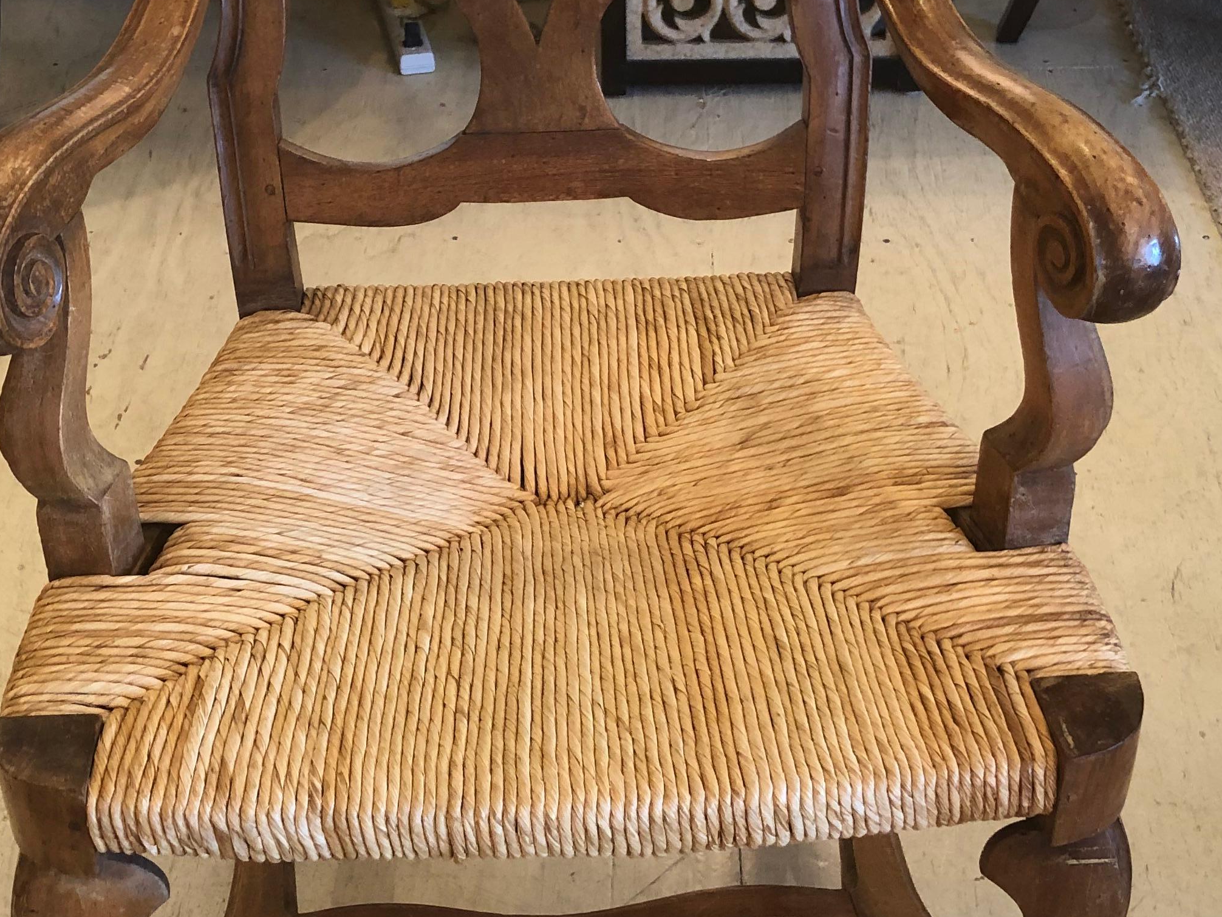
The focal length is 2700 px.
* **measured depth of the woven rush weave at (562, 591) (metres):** 1.457
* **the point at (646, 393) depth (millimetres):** 1622
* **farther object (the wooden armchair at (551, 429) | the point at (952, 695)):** wooden armchair at (551, 429)
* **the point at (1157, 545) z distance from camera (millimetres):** 2111
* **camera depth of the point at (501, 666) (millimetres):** 1400
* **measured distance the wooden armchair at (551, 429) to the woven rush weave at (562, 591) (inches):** 6.6
